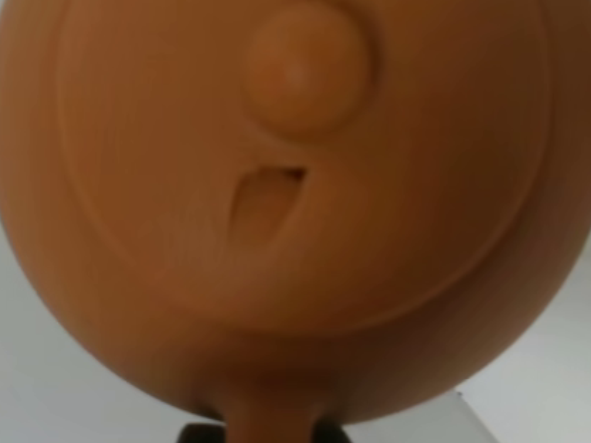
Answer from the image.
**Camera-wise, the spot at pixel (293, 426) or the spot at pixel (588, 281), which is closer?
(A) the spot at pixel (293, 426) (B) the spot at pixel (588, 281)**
A

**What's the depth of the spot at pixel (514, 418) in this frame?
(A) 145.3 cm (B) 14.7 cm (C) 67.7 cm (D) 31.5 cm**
D

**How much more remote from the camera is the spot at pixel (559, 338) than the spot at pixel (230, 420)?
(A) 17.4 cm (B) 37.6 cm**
A

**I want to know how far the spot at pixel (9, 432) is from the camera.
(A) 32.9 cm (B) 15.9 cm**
A

